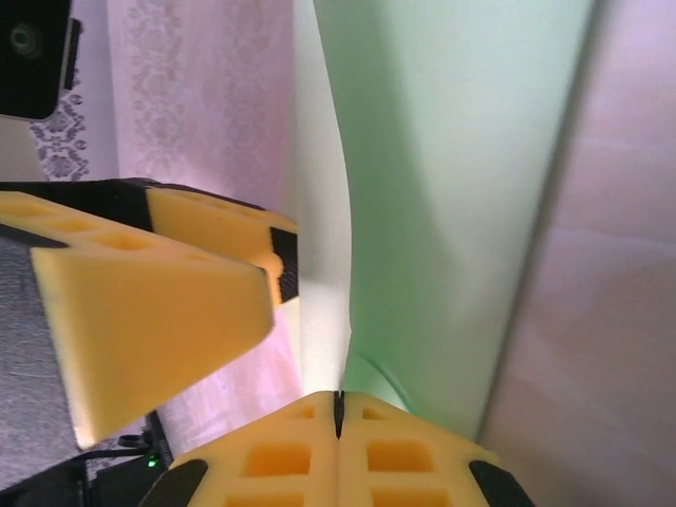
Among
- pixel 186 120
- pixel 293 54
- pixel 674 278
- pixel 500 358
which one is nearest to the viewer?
pixel 674 278

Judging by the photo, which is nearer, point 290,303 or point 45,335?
point 45,335

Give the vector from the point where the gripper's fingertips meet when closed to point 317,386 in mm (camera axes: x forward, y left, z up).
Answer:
(43, 7, -7)

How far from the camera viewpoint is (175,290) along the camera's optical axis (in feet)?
0.245

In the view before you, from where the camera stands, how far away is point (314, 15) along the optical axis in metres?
0.119

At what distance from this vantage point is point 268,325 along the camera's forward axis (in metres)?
0.086

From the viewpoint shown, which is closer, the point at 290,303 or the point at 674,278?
the point at 674,278

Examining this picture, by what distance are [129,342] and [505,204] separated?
7.0 centimetres

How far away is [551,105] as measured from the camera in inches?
2.57

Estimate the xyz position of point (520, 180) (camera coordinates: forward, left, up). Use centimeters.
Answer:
(7.1, -3.1, 1.3)

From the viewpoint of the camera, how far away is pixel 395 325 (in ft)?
0.334

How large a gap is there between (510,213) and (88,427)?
8.1cm

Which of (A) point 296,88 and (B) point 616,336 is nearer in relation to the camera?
(B) point 616,336

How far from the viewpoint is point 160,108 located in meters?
0.307

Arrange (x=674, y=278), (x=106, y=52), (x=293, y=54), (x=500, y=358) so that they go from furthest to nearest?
1. (x=106, y=52)
2. (x=293, y=54)
3. (x=500, y=358)
4. (x=674, y=278)

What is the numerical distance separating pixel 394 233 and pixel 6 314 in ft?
0.249

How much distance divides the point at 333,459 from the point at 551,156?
5.9 cm

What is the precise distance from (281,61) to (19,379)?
0.382ft

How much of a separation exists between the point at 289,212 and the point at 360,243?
44mm

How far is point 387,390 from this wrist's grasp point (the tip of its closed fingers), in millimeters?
18

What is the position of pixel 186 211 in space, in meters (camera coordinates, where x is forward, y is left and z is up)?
(0.130, 0.048, 0.015)

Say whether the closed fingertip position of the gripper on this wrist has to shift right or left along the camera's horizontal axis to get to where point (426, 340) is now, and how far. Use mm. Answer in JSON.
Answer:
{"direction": "right", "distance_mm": 19}

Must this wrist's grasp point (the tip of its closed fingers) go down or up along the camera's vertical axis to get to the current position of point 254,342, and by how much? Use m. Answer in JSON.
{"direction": "up", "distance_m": 0.018}

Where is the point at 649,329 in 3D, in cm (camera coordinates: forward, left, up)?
(5.7, -4.3, -1.0)

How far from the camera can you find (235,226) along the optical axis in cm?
12.7

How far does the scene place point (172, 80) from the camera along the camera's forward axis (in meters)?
0.265

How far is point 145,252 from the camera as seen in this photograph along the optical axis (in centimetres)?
7.7
